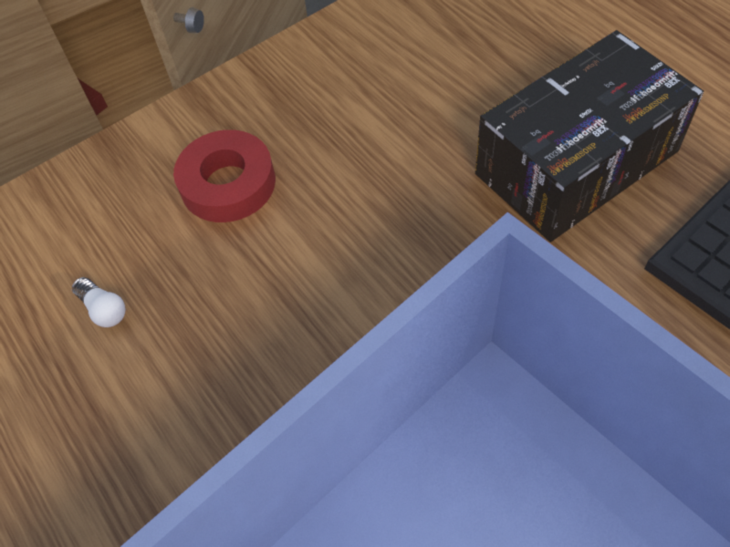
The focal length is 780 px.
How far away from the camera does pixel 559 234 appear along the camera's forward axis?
0.521m

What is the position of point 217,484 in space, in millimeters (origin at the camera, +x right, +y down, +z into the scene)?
(-61, 88, 326)

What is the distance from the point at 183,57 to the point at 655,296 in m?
0.616

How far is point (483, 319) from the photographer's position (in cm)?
44.2

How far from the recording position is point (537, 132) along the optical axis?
49.3 cm

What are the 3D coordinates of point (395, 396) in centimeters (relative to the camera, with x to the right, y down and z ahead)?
(1.6, 6.5, 41.6)

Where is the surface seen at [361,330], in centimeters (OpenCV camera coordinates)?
(-0.2, 3.6, 49.5)

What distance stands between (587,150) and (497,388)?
0.514 ft

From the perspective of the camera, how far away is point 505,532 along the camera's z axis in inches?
16.60

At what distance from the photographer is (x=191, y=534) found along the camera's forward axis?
335 millimetres

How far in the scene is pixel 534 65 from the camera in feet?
1.997

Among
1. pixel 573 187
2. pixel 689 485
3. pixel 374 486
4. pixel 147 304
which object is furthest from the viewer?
pixel 147 304

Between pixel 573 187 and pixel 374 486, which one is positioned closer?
pixel 374 486

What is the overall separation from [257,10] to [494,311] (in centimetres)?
74.2

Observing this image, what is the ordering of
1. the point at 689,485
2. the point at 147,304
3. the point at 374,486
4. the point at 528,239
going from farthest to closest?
the point at 147,304, the point at 374,486, the point at 689,485, the point at 528,239

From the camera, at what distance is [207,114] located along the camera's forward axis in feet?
1.977

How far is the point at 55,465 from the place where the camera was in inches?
18.13

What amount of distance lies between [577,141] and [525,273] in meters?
0.132

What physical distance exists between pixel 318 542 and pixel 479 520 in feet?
0.290

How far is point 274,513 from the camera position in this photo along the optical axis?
15.54 inches

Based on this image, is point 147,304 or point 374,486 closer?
point 374,486

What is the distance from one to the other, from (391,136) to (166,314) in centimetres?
20.9

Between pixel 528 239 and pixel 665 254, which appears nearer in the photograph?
pixel 528 239
